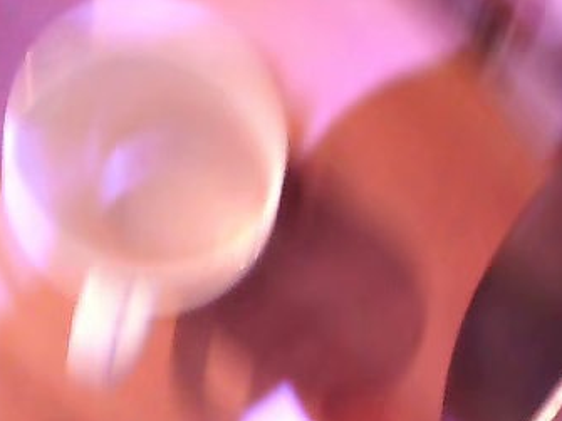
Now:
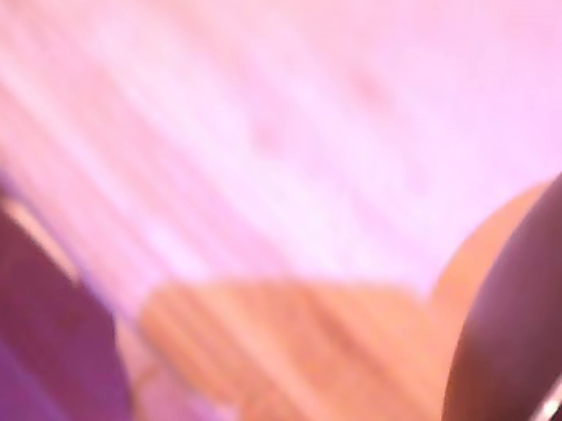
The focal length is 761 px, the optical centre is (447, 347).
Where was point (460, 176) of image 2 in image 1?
out of view
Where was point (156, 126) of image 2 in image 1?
out of view
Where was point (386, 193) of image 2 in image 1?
out of view
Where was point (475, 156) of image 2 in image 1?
out of view
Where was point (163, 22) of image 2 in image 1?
out of view
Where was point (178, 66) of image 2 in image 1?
out of view
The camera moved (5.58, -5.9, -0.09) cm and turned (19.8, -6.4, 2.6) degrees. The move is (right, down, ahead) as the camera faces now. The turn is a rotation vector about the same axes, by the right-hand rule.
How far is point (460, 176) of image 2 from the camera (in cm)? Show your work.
Match in image 1: out of view, so can't triangulate
Estimated depth ≈ 27.3 cm
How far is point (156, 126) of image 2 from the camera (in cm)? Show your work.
Match in image 1: out of view, so can't triangulate
Estimated depth ≈ 27.5 cm
